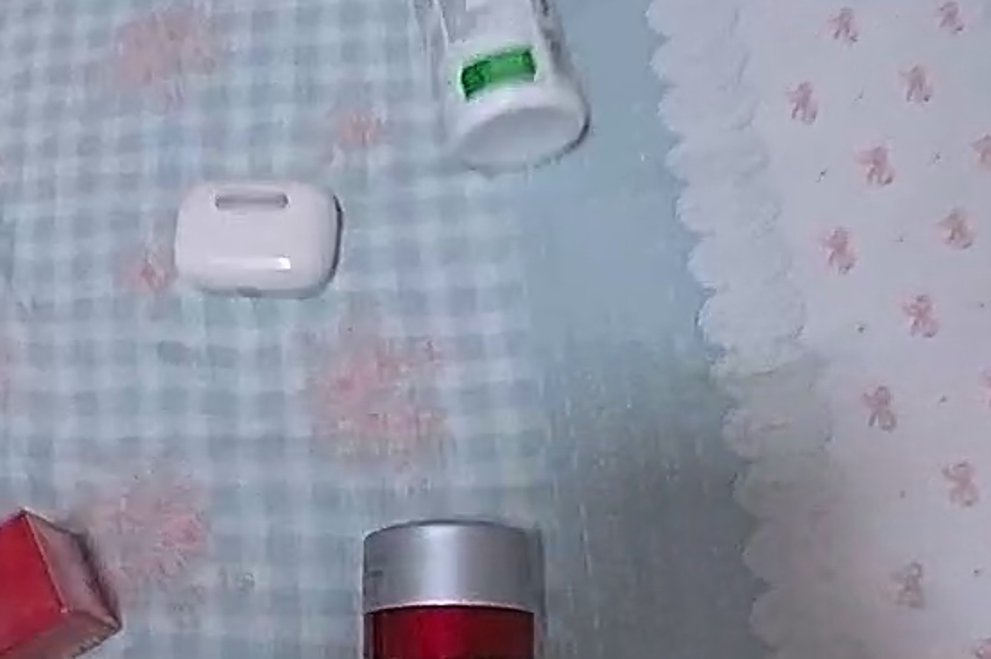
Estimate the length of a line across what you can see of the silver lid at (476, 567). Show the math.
Physical span ≈ 5.2 cm
Edges: (362, 565), (541, 569)
Apparent span = √((541 - 362)² + (569 - 565)²) = 179 px
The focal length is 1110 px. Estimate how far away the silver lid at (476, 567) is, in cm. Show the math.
Depth = focal length × physical span / apparent span = 1110 × 5.2 / 179 = 32.2 cm
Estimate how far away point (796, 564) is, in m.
0.33
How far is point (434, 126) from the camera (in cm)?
38.8
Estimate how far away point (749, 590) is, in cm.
32.6
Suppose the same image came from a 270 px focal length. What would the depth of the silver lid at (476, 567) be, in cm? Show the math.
Depth = focal length × physical span / apparent span = 270 × 5.2 / 179 = 7.8 cm
